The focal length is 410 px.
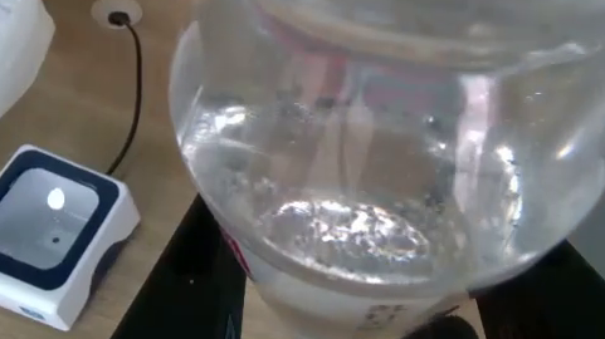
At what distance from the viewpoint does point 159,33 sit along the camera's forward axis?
20.26 inches

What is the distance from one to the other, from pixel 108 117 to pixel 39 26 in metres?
0.104

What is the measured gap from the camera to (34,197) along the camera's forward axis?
31.9 cm

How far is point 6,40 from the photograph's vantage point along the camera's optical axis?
1.209 feet

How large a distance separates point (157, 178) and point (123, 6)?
257 mm

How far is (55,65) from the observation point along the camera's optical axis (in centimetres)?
45.7

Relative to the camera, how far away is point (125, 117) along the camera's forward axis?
443 mm

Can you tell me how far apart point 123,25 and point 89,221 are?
0.965 ft

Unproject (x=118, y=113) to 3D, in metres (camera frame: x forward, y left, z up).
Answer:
(0.443, 0.196, 0.060)

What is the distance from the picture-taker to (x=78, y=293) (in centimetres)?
31.5

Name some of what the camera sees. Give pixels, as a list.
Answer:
- water bottle (401, 158)

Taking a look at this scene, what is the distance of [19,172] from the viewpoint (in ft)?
1.056

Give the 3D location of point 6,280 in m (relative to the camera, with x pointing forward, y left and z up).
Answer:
(0.291, 0.207, -0.078)

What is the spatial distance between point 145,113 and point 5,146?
0.131 meters

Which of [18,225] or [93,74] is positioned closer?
[18,225]

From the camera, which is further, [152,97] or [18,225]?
[152,97]

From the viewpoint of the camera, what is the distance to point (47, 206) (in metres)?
0.318
